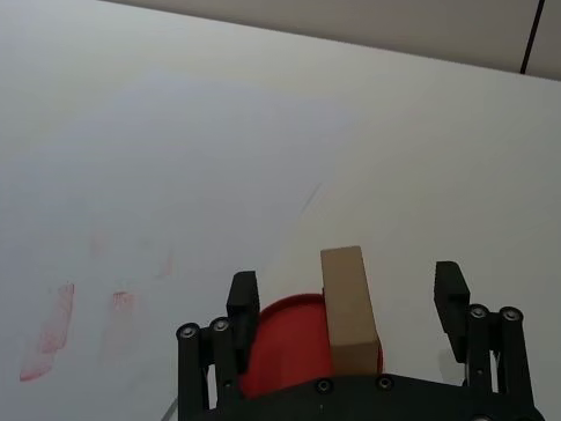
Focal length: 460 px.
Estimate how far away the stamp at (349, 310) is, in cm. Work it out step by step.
Physical size ≈ 1.6 cm
Edge pixels: (326, 314), (371, 308)
Apparent size = √((371 - 326)² + (314 - 308)²) = 45 px
Distance = focal length × physical size / apparent size = 460 × 1.6 / 45 = 16.4 cm
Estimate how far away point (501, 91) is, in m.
0.399
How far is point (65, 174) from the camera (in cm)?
31.0
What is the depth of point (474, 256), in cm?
26.1
